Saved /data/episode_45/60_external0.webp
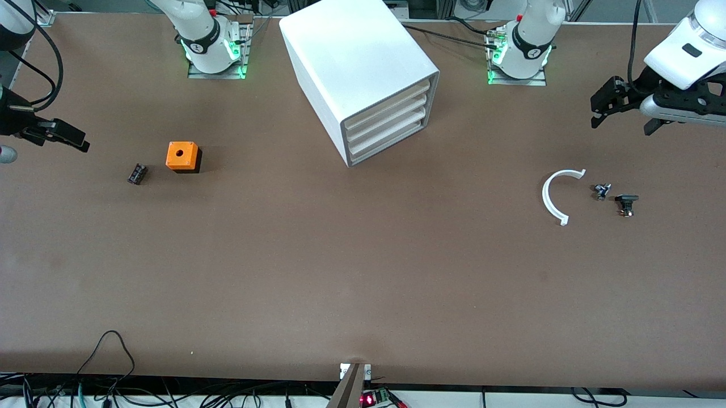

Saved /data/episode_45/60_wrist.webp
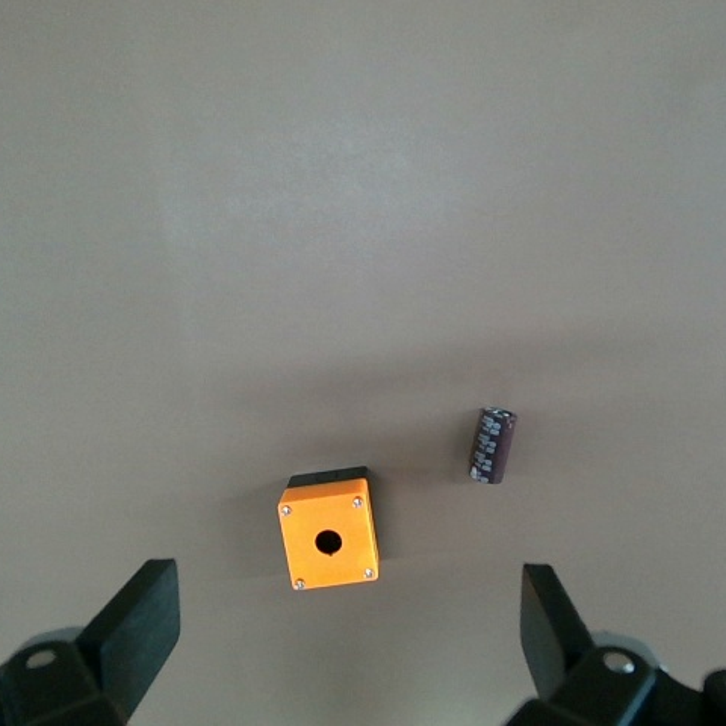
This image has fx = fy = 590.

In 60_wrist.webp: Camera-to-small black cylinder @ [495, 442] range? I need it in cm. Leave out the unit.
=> 50.5
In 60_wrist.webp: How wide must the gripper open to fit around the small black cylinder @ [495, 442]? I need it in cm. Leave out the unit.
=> 3.3
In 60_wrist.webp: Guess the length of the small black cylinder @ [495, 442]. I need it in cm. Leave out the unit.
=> 6.6
